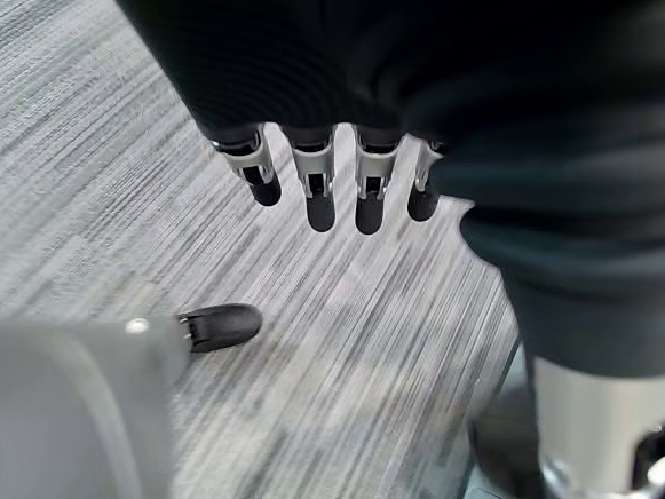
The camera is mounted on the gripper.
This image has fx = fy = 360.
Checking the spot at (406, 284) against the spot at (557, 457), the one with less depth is the spot at (557, 457).
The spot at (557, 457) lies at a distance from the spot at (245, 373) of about 482 millimetres.
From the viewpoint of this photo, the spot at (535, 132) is 52 millimetres away.
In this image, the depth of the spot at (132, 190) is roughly 527 millimetres.
